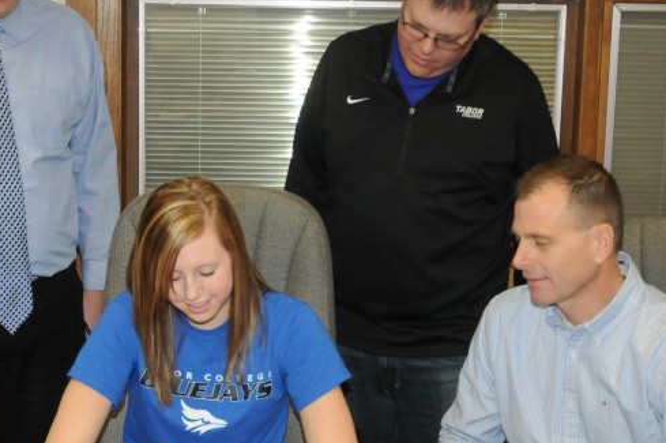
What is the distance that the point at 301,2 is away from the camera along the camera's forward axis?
10.9 feet

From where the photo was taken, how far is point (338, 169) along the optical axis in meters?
2.51

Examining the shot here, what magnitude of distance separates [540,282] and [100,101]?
4.08 ft

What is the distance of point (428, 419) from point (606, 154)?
125cm

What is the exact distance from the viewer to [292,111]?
3.40 m

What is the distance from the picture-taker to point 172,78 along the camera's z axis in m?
3.37

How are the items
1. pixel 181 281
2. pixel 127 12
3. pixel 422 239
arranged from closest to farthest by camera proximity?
pixel 181 281
pixel 422 239
pixel 127 12

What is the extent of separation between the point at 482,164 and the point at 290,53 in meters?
1.08

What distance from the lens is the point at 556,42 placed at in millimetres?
3406

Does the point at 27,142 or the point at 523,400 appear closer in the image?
the point at 523,400

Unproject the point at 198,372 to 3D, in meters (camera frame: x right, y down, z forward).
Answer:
(-0.23, 0.26, 1.94)

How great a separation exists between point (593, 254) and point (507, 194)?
64 cm

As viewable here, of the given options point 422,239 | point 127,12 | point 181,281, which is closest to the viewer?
point 181,281

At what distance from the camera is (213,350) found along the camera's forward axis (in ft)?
6.38

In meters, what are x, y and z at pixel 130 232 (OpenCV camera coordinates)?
(-0.38, 0.02, 2.10)

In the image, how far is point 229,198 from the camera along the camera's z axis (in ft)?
7.09

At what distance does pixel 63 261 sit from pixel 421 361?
33.1 inches

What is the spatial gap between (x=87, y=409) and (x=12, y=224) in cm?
74

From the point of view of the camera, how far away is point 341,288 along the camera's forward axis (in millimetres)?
2550

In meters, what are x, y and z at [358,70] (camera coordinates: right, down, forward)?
(0.06, -0.33, 2.54)

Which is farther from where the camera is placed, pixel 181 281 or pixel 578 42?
pixel 578 42

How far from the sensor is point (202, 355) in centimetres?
195

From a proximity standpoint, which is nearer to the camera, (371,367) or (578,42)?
(371,367)
